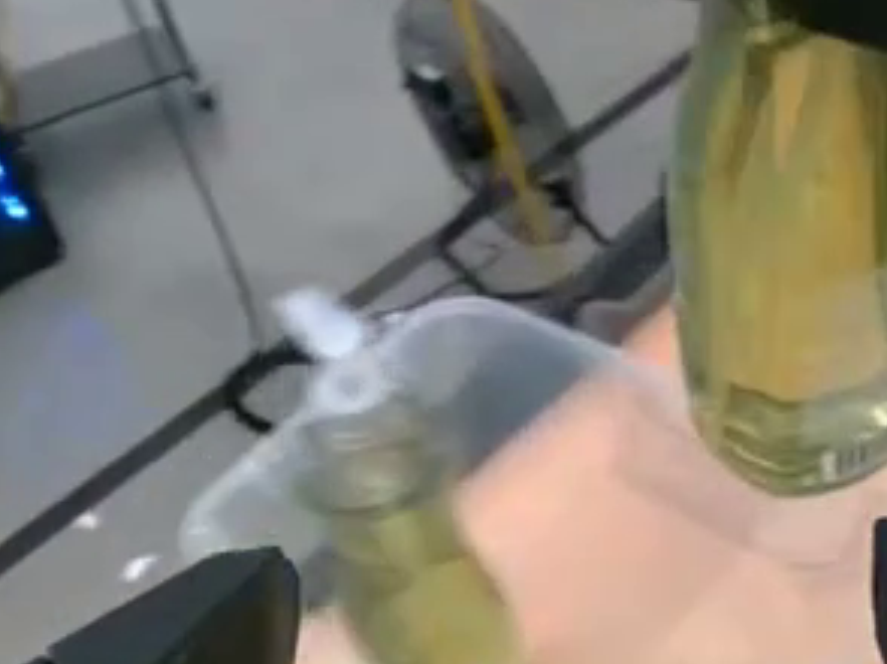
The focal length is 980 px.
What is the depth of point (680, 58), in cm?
276.8
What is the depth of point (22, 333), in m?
2.303
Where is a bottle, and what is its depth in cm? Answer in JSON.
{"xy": [426, 608], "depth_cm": 40.4}
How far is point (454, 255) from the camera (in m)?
2.227
